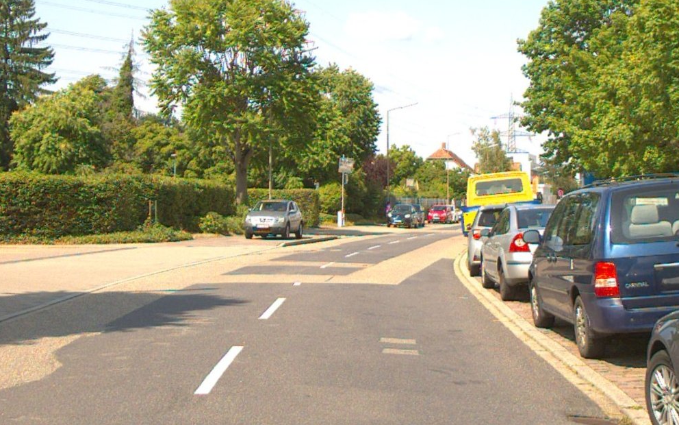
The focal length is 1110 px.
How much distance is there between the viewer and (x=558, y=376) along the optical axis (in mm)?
10113

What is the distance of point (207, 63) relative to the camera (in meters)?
54.2

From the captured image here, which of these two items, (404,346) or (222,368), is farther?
(404,346)

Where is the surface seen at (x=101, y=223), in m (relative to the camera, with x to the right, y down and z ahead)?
(-8.78, 0.39, 40.63)

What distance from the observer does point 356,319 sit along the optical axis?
1395 cm

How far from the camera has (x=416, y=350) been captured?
1143cm

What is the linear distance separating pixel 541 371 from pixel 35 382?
452 centimetres

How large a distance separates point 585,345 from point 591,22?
39.7m

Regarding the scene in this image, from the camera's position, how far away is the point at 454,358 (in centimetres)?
1090

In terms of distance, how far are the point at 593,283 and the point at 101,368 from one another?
15.6 ft

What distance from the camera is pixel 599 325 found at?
10971 millimetres

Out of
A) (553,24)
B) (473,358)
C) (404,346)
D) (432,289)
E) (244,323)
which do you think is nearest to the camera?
(473,358)

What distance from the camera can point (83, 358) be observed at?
1043 cm

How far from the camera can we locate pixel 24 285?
19.3m

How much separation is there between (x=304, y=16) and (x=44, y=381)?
155ft

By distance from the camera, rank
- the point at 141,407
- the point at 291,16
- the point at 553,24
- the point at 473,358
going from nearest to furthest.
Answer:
the point at 141,407, the point at 473,358, the point at 553,24, the point at 291,16

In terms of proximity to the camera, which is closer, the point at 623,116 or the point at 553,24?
the point at 623,116

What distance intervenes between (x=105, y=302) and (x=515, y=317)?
6.02 meters

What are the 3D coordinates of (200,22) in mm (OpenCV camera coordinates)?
(-6545, -8518, 51798)

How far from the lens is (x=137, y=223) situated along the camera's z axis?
41.4 m

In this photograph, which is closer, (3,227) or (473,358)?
(473,358)

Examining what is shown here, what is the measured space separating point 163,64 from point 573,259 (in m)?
45.2

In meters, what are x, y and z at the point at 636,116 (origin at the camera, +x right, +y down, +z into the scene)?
(9.13, -2.79, 34.16)
